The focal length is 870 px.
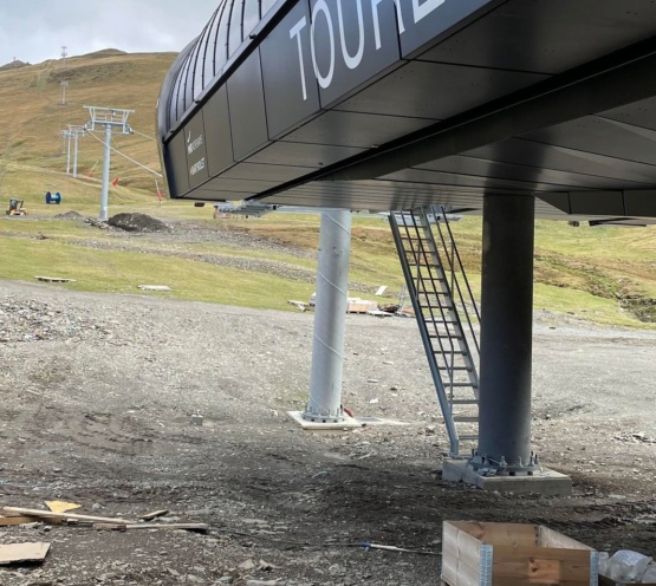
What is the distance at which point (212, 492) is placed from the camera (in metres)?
11.9

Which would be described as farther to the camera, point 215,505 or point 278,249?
point 278,249

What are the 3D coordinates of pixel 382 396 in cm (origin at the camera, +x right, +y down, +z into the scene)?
(150, 284, 2383)

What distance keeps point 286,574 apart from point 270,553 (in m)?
0.72

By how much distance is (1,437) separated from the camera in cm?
1531

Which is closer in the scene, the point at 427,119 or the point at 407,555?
the point at 427,119

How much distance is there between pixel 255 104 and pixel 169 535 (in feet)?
15.6

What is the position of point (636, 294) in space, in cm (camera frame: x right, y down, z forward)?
(2250, 13, 6264)

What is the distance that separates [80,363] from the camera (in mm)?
22807

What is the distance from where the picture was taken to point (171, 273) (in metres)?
43.9

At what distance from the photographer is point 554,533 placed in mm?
7815

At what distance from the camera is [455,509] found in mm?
11758

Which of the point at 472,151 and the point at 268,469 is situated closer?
the point at 472,151

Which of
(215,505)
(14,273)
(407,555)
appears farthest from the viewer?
(14,273)

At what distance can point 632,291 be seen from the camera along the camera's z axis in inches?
2516

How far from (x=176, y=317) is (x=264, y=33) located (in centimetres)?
2248

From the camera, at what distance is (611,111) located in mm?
6094

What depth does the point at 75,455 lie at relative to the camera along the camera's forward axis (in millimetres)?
14307

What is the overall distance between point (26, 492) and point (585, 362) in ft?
77.6

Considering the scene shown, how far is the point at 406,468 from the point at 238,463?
291 cm

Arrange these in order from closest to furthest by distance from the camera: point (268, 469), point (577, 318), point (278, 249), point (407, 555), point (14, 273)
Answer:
point (407, 555), point (268, 469), point (14, 273), point (577, 318), point (278, 249)

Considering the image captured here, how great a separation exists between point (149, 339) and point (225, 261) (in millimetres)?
24323

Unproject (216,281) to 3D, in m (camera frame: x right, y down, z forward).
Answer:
(-5.54, -0.57, 43.46)
